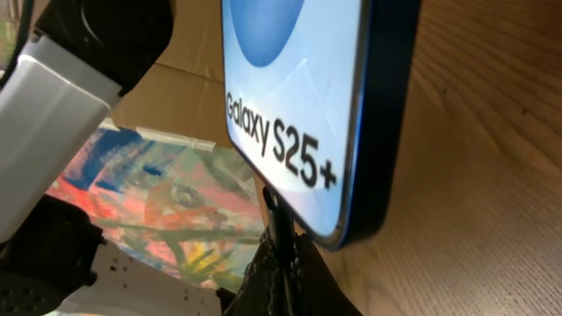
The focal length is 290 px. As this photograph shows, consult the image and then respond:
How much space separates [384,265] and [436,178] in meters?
0.12

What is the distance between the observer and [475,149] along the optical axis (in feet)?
0.88

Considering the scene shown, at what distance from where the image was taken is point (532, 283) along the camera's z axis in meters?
0.21

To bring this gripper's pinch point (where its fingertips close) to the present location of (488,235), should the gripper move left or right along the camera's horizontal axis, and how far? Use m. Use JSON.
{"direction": "right", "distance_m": 0.183}

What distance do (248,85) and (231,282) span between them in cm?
162.0

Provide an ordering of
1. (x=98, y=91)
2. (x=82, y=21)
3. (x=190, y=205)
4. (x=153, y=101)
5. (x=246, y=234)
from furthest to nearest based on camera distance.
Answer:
1. (x=246, y=234)
2. (x=190, y=205)
3. (x=153, y=101)
4. (x=98, y=91)
5. (x=82, y=21)

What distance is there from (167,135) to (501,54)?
0.82 m

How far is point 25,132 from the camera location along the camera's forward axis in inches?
6.86

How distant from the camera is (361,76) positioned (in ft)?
0.13

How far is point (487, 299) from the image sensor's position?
237 mm

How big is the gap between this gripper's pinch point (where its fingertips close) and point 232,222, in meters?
1.15

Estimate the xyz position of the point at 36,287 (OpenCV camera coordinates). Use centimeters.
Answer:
(-21.5, 11.6, 25.1)

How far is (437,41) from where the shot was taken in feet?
1.08

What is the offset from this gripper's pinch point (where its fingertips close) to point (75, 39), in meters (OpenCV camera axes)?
(-0.112, -0.100, 0.060)

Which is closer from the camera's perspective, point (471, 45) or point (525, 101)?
point (525, 101)

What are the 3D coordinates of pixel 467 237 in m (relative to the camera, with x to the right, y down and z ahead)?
(0.174, 0.075, 0.260)

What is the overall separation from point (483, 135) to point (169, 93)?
73.8 centimetres

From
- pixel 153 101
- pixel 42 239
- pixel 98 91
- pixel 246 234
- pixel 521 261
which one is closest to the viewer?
pixel 98 91

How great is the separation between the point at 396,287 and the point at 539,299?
0.13 meters

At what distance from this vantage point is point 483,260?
24.5 cm

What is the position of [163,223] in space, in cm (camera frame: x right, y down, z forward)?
(-45.5, 26.5, 112.6)

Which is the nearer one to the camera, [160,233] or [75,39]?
[75,39]

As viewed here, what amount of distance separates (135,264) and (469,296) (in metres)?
0.36

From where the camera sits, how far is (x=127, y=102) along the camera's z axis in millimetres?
782

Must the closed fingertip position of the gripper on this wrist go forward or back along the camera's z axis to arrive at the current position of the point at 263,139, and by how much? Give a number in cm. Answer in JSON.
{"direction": "back", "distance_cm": 1.8}

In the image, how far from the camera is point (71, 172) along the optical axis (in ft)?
2.96

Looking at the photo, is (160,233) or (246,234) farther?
(246,234)
